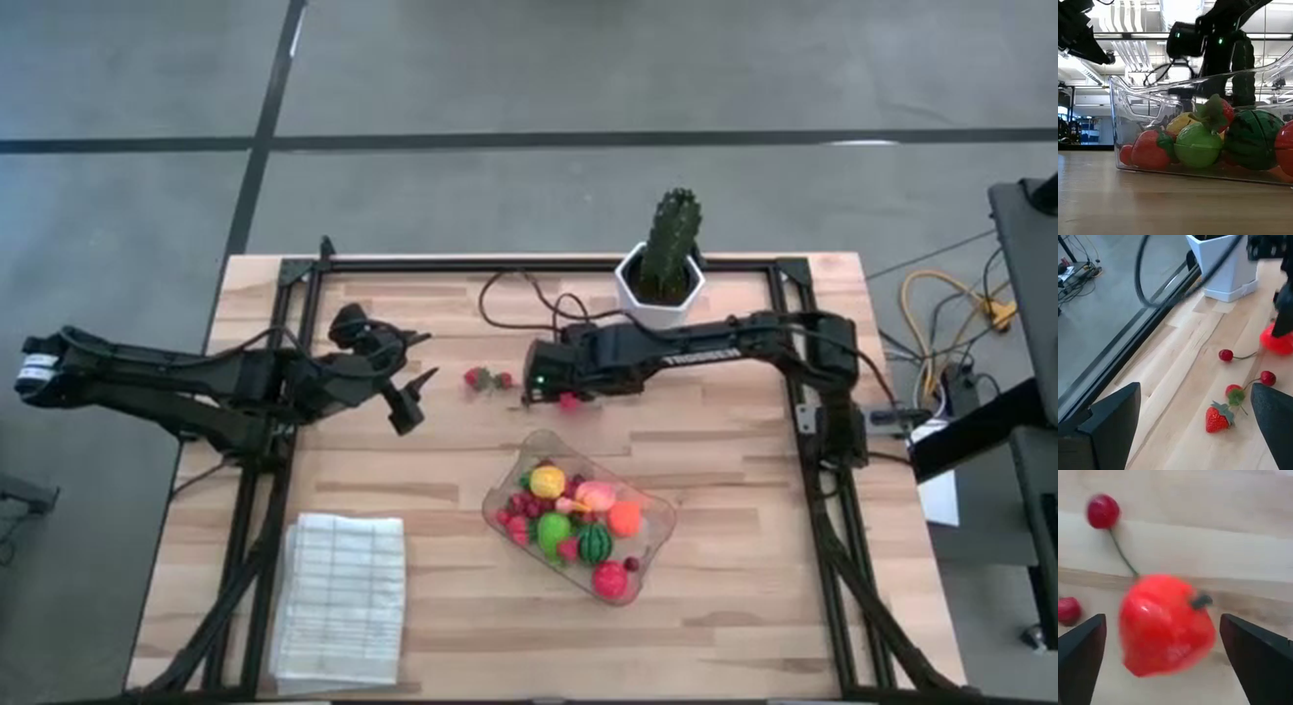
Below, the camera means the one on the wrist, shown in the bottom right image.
How far away from the viewer does the glossy red toy fruit at (1164, 624) sit? A rough figure will do.
Roughly 5 inches.

